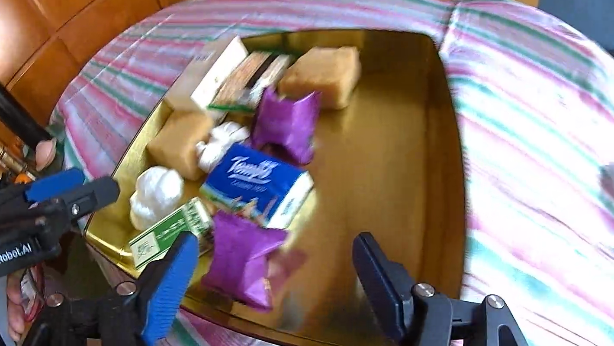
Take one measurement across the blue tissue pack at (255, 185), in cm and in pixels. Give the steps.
Real size ≈ 7.3 cm
Opposite edges: (215, 166), (300, 206)
Apparent size = √((300 − 215)² + (206 − 166)²) = 94 px
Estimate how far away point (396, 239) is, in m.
0.17
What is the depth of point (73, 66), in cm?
65.3
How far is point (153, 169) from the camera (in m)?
0.21
